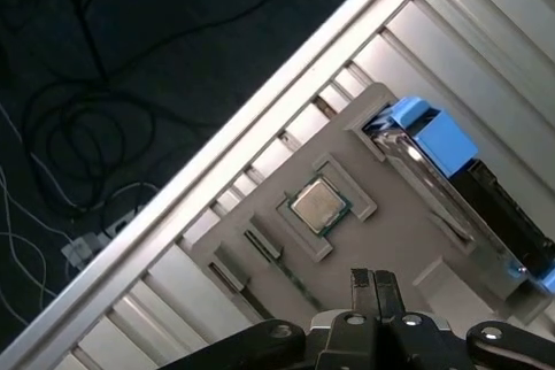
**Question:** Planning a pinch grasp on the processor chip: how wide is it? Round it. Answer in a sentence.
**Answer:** The true width of the processor chip is 4 centimeters.

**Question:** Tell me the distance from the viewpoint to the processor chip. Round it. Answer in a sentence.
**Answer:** From where the picture was taken, the processor chip is about 35 centimeters away.

